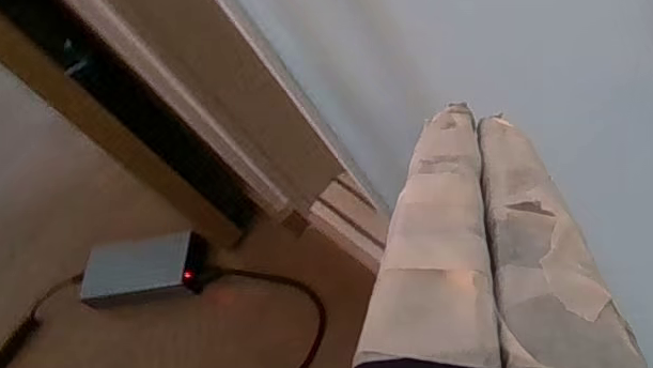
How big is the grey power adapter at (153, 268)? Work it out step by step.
True size ≈ 22.1 cm
Endpoints: (83, 280), (205, 260)
Size in the image = √((205 - 83)² + (280 - 260)²) = 124 px
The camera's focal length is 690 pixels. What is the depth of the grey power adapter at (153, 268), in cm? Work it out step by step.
Distance from the camera = focal length × true size / size in the image = 690 × 22.1 / 124 = 123.0 cm
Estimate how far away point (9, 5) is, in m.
0.826
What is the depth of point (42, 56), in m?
0.860
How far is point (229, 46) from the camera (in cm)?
90.4
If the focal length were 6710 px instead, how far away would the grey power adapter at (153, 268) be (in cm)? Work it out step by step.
Distance from the camera = focal length × true size / size in the image = 6710 × 22.1 / 124 = 1195.9 cm
